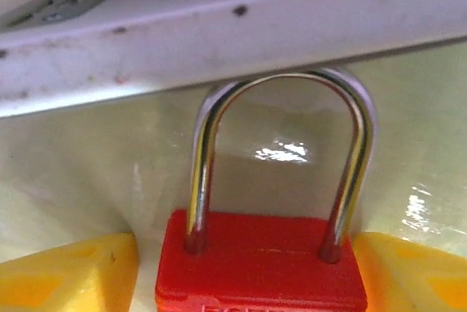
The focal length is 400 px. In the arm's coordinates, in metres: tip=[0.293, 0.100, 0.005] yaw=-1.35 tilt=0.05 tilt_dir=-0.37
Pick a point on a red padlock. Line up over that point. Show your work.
Red padlock: at (262, 281)
Where the gripper would land: (243, 226)
Error right in the image ≈ 0.003 m
Error up in the image ≈ 0.008 m, after correcting for the viewing angle (in raw pixels, the point is below the landing spot)
Image right, in the arm's axes = (cos(yaw), sin(yaw)) = (cos(-1.35), sin(-1.35)) = (0.219, -0.976)
Image up, in the arm's axes = (-sin(yaw), cos(yaw)) = (0.976, 0.219)
Move = error right × image right + error up × image up = 0.003 × (0.219, -0.976) + 0.008 × (0.976, 0.219) = (0.008, -0.001) m
Goal = tip + move = (0.293, 0.100) + (0.008, -0.001) = (0.301, 0.099) m
Distance to move = √(0.008² + (-0.001)²) = 0.008 m
Already lined up (within 0.02 m)? 0.008 < 0.02, so yes
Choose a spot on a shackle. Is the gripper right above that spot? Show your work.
Shackle: at (278, 153)
Where the gripper would land: (243, 226)
Error right in the image ≈ 0.006 m
Error up in the image ≈ 0.024 m
Image right, in the arm's axes = (cos(yaw), sin(yaw)) = (cos(-1.35), sin(-1.35)) = (0.219, -0.976)
Image up, in the arm's axes = (-sin(yaw), cos(yaw)) = (0.976, 0.219)
Move = error right × image right + error up × image up = 0.006 × (0.219, -0.976) + 0.024 × (0.976, 0.219) = (0.025, -0.001) m
Goal = tip + move = (0.293, 0.100) + (0.025, -0.001) = (0.318, 0.099) m
Distance to move = √(0.025² + (-0.001)²) = 0.025 m
Lined up (within 0.02 m)? 0.025 ≥ 0.02, so no
